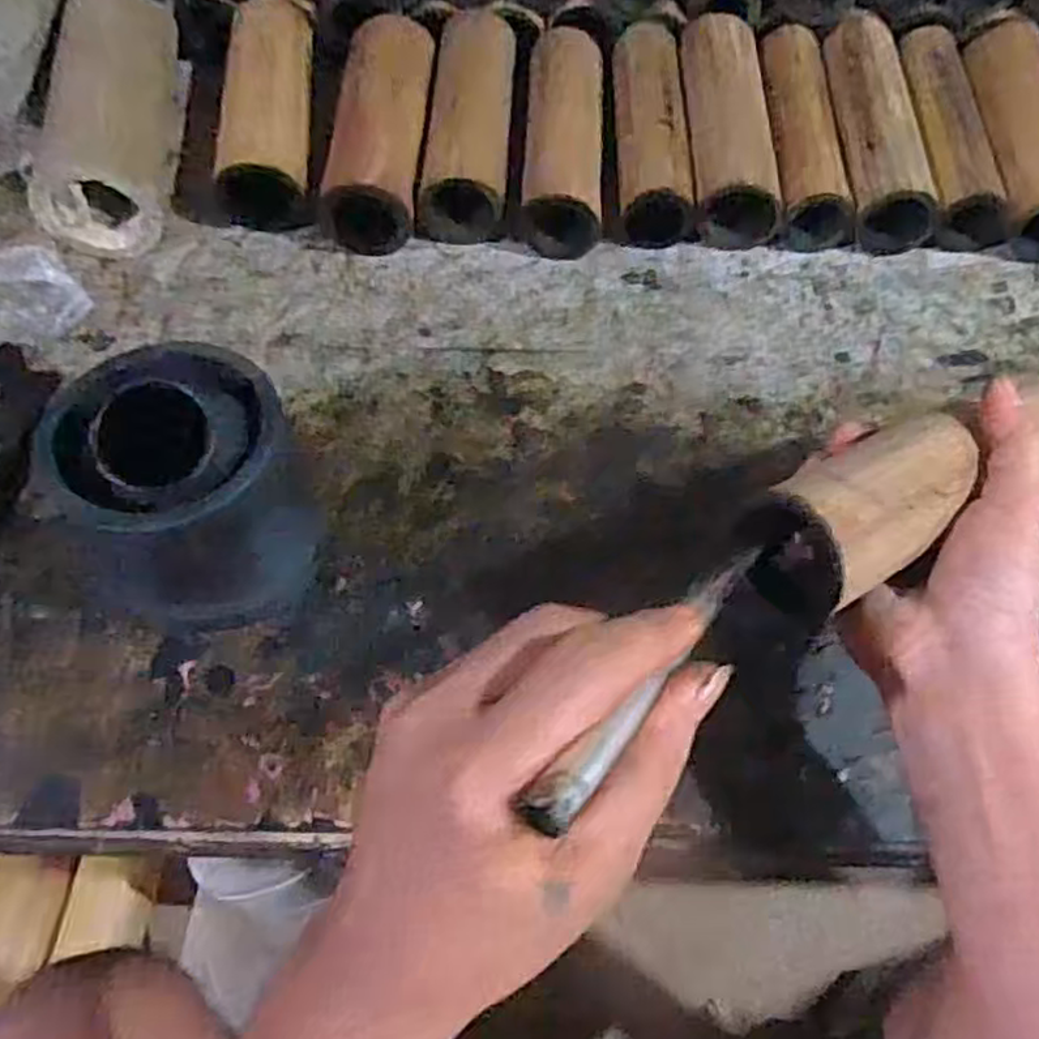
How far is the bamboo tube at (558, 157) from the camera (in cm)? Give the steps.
Opposite edges: (565, 26), (561, 259)
Physical span ≈ 15.9 cm
Apparent span = √((565 - 561)² + (259 - 26)²) = 233 px
Focal length ≈ 880 px
Depth = focal length · physical span / apparent span = 880 · 15.9 / 233 = 60.1 cm
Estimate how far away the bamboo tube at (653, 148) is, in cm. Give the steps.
Opposite edges: (646, 21), (657, 247)
Physical span ≈ 15.5 cm
Apparent span = √((657 - 646)² + (247 - 21)²) = 226 px
Depth = focal length · physical span / apparent span = 880 · 15.5 / 226 = 60.4 cm
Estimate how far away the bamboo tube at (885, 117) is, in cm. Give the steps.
Opposite edges: (858, 11), (904, 251)
Physical span ≈ 16.9 cm
Apparent span = √((904 - 858)² + (251 - 11)²) = 244 px
Depth = focal length · physical span / apparent span = 880 · 16.9 / 244 = 61.0 cm
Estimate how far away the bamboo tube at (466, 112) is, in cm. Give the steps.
Opposite edges: (487, 8), (457, 244)
Physical span ≈ 16.8 cm
Apparent span = √((487 - 457)² + (244 - 8)²) = 238 px
Depth = focal length · physical span / apparent span = 880 · 16.8 / 238 = 62.1 cm
